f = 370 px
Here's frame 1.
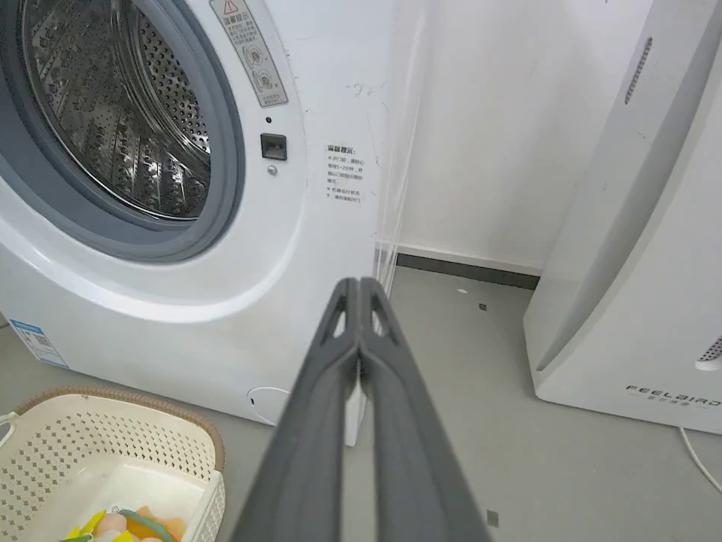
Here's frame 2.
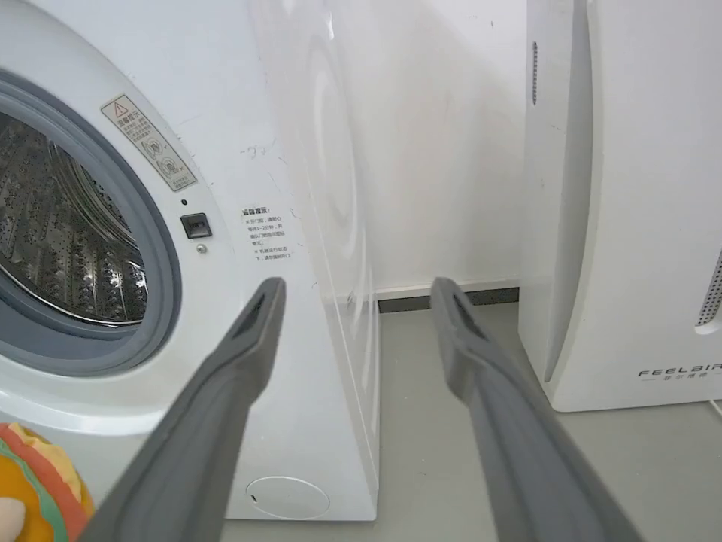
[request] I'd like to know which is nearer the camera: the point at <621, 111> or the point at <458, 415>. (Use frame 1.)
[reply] the point at <621, 111>
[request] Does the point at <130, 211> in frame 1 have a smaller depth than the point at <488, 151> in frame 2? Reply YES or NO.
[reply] YES
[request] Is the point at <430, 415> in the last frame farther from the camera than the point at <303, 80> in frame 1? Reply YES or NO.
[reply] YES
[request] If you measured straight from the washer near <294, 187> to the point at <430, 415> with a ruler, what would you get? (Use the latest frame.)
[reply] 54.9 cm
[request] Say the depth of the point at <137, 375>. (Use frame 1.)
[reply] 59.4 cm
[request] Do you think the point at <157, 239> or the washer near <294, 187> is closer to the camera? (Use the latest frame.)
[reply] the washer near <294, 187>
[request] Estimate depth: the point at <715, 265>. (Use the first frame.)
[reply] 43.6 cm
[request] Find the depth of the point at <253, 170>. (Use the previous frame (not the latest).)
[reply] 34.1 cm
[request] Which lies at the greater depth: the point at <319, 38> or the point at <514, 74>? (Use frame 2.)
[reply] the point at <514, 74>
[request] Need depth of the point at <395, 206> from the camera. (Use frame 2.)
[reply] 81.6 cm
